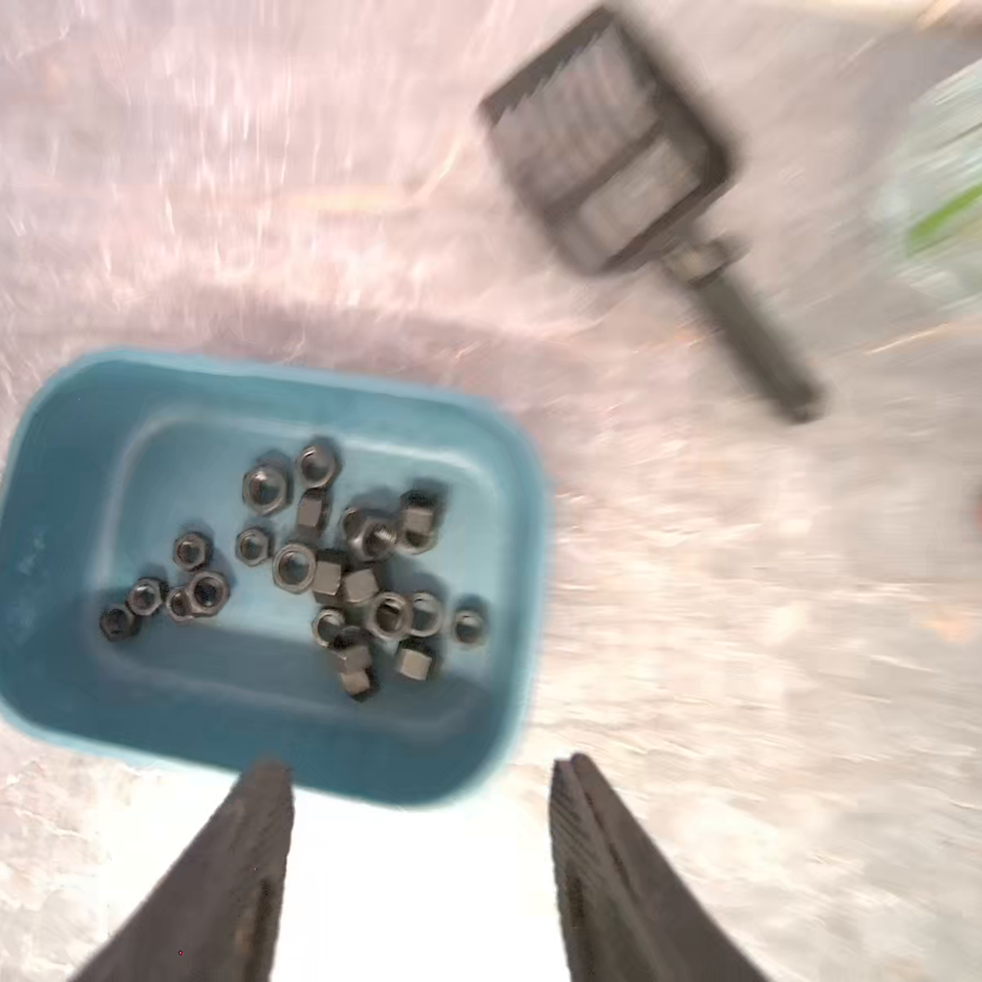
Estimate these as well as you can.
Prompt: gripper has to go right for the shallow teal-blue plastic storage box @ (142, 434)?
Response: Nope

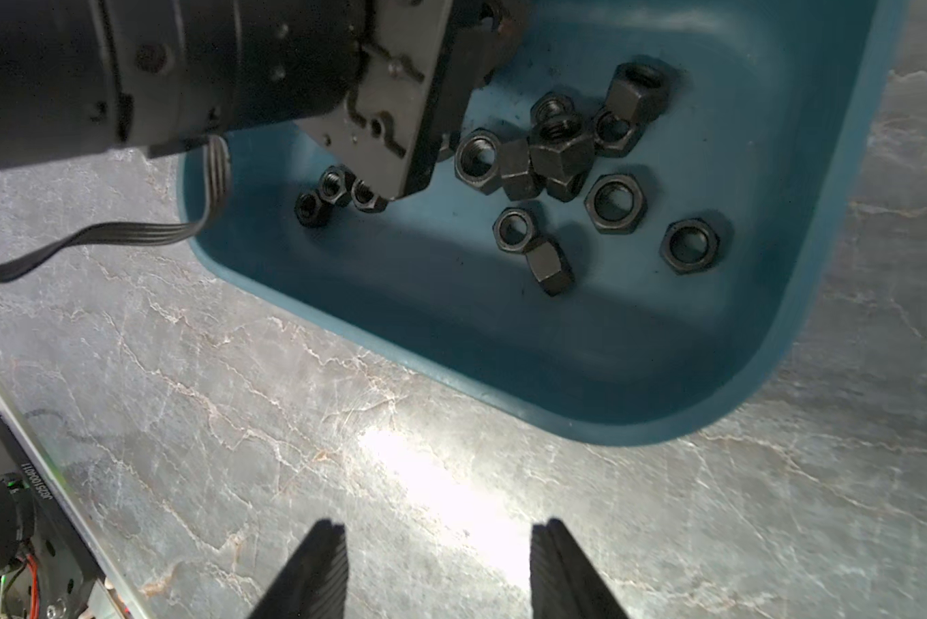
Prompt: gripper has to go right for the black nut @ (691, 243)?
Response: Yep

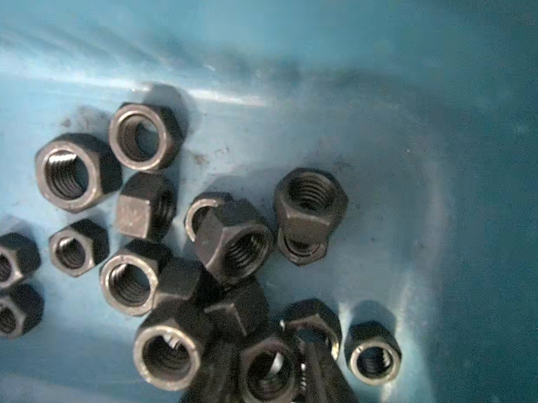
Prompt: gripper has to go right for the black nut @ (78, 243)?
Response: Nope

